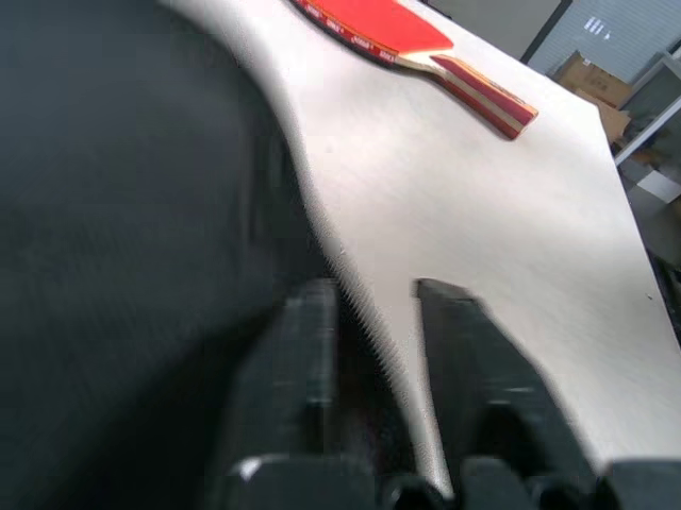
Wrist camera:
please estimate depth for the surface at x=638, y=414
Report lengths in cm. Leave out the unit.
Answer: 18.0
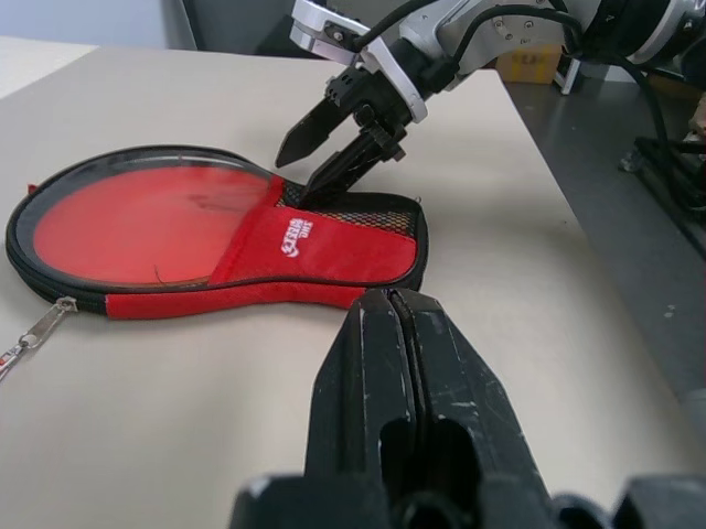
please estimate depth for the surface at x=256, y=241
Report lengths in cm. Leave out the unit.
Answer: 27.9
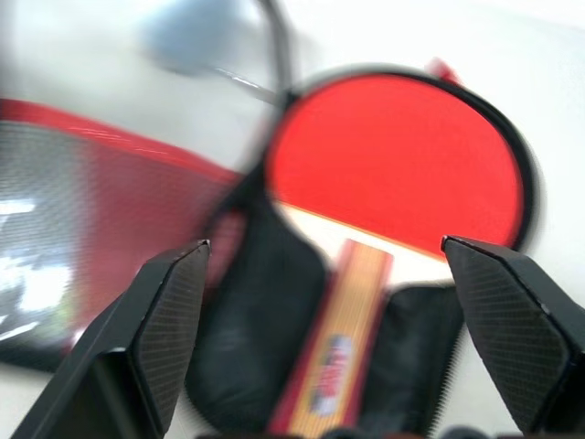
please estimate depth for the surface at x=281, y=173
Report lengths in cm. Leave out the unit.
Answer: 21.8
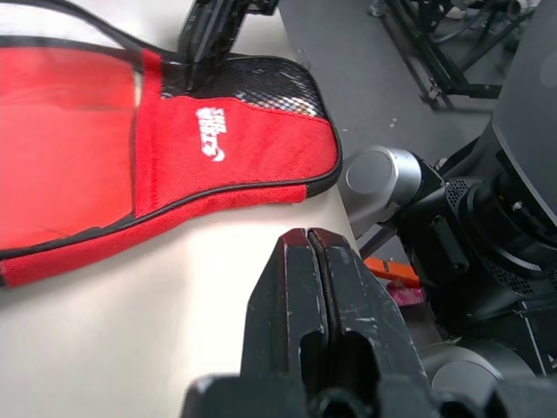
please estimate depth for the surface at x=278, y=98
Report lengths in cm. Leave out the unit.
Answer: 25.9
